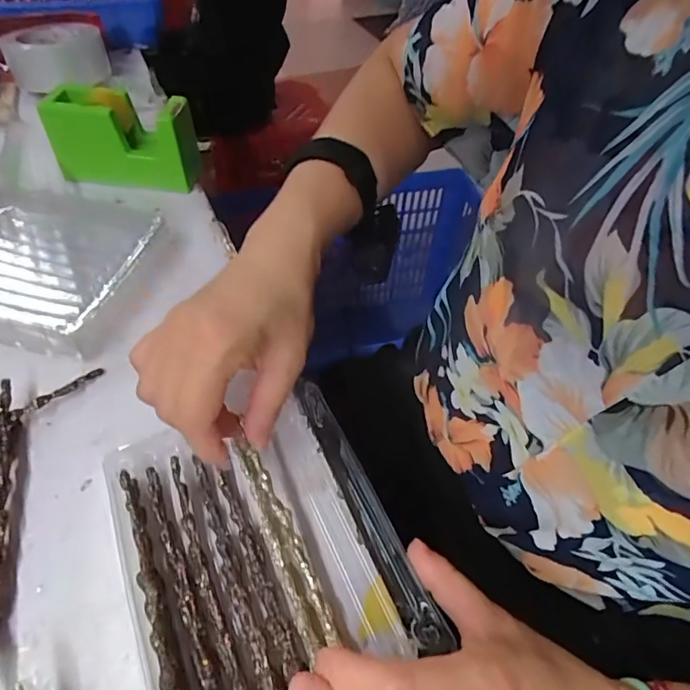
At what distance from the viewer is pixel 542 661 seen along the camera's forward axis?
228 mm

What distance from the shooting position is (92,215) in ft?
1.503

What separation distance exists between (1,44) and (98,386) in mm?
474

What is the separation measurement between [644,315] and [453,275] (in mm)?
116

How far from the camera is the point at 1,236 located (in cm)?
43.7

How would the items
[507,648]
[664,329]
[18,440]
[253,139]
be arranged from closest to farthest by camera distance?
[664,329], [507,648], [18,440], [253,139]

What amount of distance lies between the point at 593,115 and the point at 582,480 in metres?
0.162

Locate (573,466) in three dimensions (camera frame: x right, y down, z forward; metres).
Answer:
(0.106, 0.056, 0.232)

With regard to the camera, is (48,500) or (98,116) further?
(98,116)

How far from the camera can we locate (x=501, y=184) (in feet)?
0.847

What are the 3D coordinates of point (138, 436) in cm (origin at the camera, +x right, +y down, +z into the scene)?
(-13.9, 6.1, 33.6)

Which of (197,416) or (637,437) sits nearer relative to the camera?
(637,437)

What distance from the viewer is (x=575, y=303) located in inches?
8.83

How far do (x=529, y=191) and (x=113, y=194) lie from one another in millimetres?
409

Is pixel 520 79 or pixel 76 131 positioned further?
pixel 76 131

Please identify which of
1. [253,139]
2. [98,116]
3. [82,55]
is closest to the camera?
[98,116]

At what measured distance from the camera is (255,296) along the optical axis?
10.94 inches

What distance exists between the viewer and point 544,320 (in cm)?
23.4

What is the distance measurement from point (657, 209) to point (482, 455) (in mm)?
188

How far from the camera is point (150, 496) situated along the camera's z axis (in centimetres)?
29.9

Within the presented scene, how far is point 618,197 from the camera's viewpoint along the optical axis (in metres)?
0.206

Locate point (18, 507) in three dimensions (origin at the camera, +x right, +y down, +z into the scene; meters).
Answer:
(-0.198, 0.098, 0.302)

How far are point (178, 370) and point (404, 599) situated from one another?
0.581 feet
